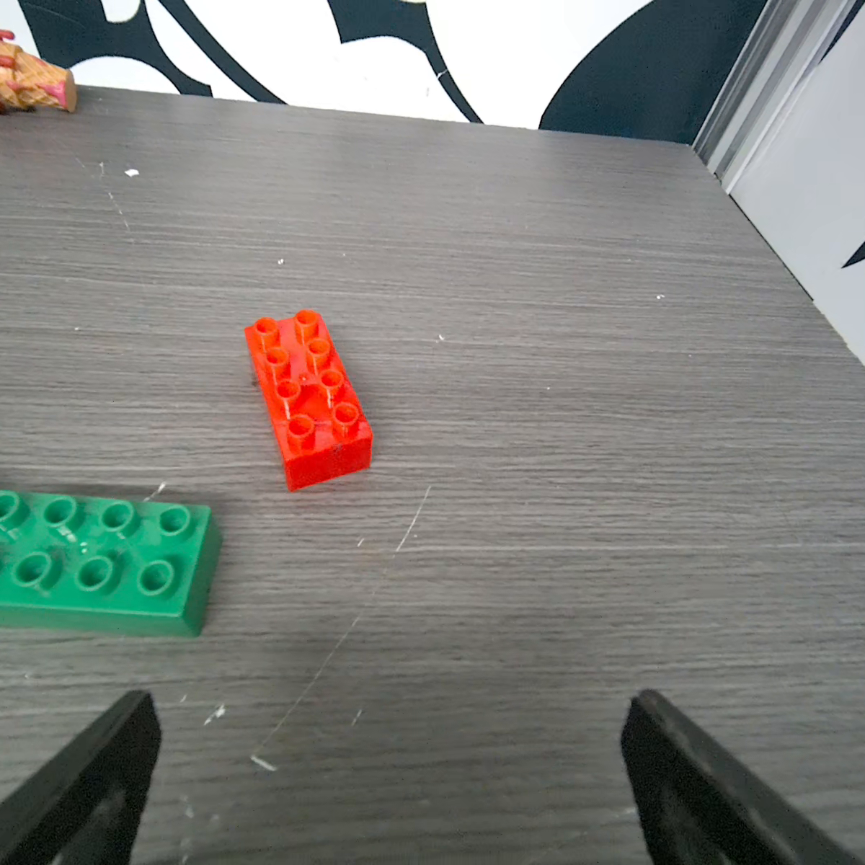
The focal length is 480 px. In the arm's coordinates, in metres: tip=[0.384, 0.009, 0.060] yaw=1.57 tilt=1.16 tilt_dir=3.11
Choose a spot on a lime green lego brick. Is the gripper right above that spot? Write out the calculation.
Lime green lego brick: at (76, 563)
Spot straight below the gripper: (391, 756)
Gap right in the image ≈ -0.089 m
Gap up in the image ≈ 0.038 m
Image right, in the arm's axes = (cos(yaw), sin(yaw)) = (cos(1.57), sin(1.57)) = (0.001, 1.000)
Image up, in the arm's axes = (-sin(yaw), cos(yaw)) = (-1.000, 0.001)
Move = gap right × image right + gap up × image up = -0.089 × (0.001, 1.000) + 0.038 × (-1.000, 0.001) = (-0.038, -0.089) m
Target = tip + move = (0.384, 0.009) + (-0.038, -0.089) = (0.346, -0.080) m
Length of the move = √((-0.038)² + (-0.089)²) = 0.097 m
Lined up (within 0.02 m)? 0.097 ≥ 0.02, so no
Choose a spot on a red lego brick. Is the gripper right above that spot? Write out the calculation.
Red lego brick: at (321, 427)
Spot straight below the gripper: (391, 756)
Gap right in the image ≈ -0.027 m
Gap up in the image ≈ 0.085 m
Image right, in the arm's axes = (cos(yaw), sin(yaw)) = (cos(1.57), sin(1.57)) = (0.001, 1.000)
Image up, in the arm's axes = (-sin(yaw), cos(yaw)) = (-1.000, 0.001)
Move = gap right × image right + gap up × image up = -0.027 × (0.001, 1.000) + 0.085 × (-1.000, 0.001) = (-0.085, -0.027) m
Target = tip + move = (0.384, 0.009) + (-0.085, -0.027) = (0.299, -0.018) m
Length of the move = √((-0.085)² + (-0.027)²) = 0.089 m
Lined up (within 0.02 m)? 0.089 ≥ 0.02, so no
